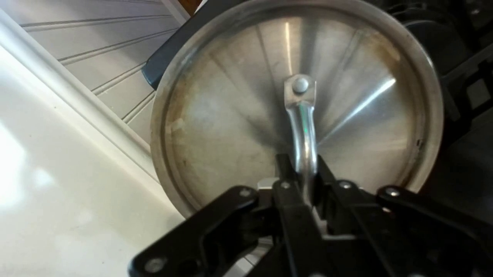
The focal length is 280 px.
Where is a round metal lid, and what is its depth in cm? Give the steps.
Position in the image: (334, 40)
Edges: (152, 115), (438, 84)
Apparent size = sqrt((438 - 152)^2 + (115 - 84)^2) = 288 px
Real size: about 17.8 cm
Distance = focal length * real size / apparent size = 280 * 17.8 / 288 = 17.3 cm
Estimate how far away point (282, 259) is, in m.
0.09
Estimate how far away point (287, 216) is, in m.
0.10
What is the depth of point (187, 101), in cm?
18.4
